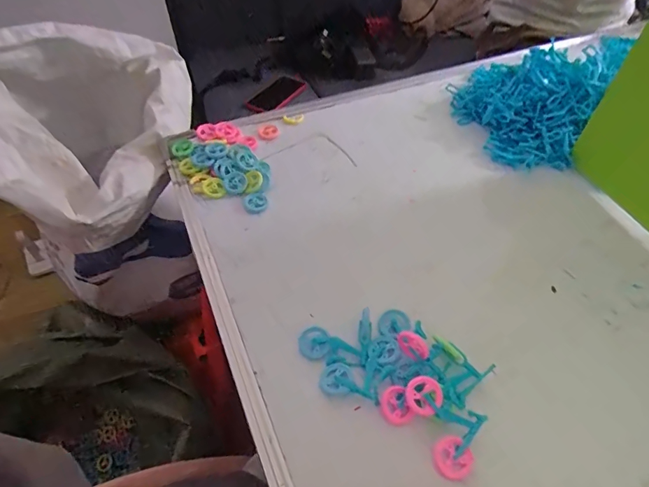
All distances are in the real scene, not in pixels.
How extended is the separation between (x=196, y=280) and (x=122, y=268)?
122 millimetres

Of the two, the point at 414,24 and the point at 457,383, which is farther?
the point at 414,24

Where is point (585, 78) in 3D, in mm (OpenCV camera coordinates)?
(348, -221, 544)

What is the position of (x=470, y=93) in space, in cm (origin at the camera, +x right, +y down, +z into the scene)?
(22.4, -23.0, 62.5)

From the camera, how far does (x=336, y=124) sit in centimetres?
60.5

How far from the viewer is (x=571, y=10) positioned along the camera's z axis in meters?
0.93

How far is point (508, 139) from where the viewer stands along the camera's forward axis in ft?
1.83

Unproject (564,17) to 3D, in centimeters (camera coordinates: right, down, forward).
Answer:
(55.5, -52.2, 94.4)

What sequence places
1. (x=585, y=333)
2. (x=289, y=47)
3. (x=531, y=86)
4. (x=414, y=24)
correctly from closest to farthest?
(x=585, y=333) < (x=531, y=86) < (x=289, y=47) < (x=414, y=24)

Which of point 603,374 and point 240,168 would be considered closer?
point 603,374

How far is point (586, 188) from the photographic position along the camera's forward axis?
0.52 m

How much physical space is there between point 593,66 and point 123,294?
814 mm

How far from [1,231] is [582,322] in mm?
1480

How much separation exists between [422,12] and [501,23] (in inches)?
12.25

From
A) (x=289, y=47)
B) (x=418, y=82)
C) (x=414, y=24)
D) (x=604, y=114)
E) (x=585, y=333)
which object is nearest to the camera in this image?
(x=585, y=333)

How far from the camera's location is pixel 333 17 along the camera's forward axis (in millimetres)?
1047

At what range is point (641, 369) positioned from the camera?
0.38 m

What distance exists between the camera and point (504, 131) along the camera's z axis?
1.846 feet

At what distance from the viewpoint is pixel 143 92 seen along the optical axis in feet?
2.47

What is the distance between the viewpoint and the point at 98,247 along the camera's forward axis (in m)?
0.51

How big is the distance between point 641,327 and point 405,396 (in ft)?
0.85

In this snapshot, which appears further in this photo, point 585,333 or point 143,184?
point 143,184

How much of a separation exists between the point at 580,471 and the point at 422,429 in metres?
0.13
